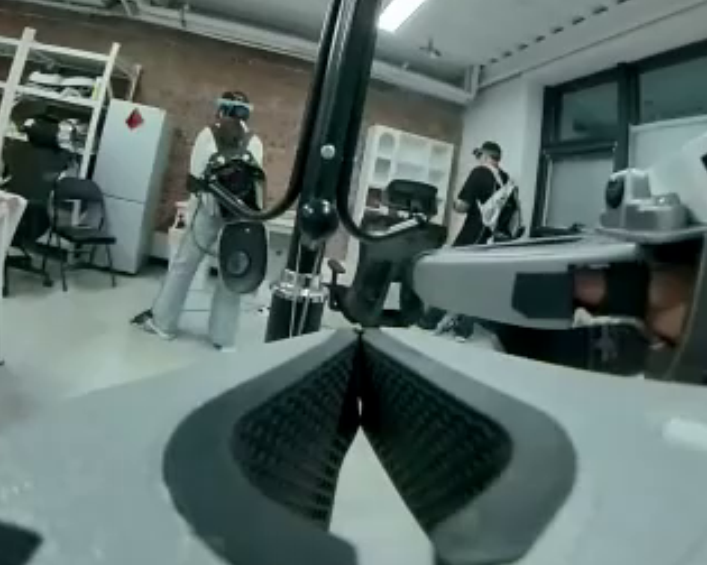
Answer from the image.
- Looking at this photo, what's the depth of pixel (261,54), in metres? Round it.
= 2.97
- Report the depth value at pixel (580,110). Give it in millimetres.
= 2707
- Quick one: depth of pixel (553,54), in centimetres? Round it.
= 235
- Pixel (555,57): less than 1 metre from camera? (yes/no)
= no
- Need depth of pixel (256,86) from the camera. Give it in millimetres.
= 3075
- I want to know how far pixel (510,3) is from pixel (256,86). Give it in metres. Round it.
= 2.65
